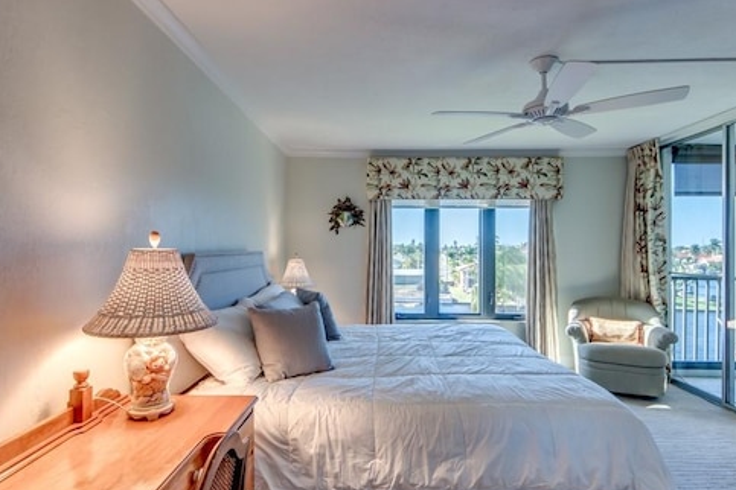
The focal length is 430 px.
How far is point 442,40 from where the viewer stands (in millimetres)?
2316

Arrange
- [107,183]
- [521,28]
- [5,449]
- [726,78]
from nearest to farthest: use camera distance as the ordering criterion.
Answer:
[5,449] < [107,183] < [521,28] < [726,78]

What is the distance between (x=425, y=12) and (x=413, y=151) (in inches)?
108

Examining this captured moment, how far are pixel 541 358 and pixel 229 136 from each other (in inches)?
100

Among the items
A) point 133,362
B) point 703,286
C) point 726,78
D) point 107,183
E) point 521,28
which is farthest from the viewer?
point 703,286

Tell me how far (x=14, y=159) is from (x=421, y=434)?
5.33 ft

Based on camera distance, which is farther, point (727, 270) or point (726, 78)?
point (727, 270)

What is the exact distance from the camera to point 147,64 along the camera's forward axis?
2.10 meters

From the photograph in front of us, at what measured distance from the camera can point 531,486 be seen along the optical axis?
163 cm

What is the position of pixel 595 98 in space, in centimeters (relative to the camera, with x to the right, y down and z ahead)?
(168, -108, 305)

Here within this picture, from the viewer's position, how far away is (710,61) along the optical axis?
2.42m

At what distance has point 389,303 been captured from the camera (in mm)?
4723

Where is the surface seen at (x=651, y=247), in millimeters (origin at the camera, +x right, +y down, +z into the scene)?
(2916, 25, 4079)

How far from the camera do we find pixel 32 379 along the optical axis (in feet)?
4.49

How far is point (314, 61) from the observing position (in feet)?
8.69

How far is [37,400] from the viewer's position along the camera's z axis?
1374 millimetres

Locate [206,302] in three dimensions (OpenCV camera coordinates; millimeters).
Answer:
(-870, 324, 2440)

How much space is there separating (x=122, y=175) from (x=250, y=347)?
0.95 meters

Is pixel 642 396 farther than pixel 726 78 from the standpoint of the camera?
Yes

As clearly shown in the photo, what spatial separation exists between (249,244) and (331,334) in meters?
1.10

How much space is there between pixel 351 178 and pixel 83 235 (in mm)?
3478

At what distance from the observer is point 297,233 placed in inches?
196

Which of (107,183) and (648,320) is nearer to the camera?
(107,183)
